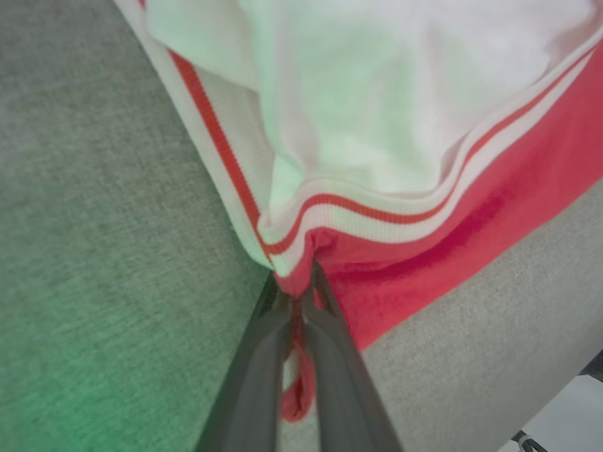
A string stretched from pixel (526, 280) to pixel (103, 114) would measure 0.155 metres.
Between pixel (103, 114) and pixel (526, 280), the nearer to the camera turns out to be pixel (103, 114).
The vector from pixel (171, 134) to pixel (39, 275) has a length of 0.042 metres.
